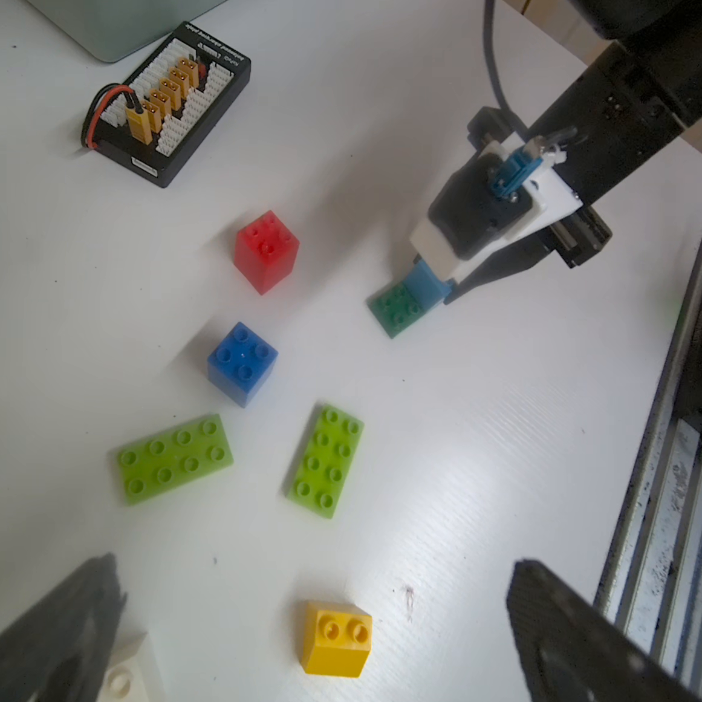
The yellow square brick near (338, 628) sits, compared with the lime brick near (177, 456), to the right in the photo.
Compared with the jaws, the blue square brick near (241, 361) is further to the left in the image.
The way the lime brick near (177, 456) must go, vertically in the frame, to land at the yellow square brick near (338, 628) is down.
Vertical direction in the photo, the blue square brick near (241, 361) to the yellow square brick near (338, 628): down.
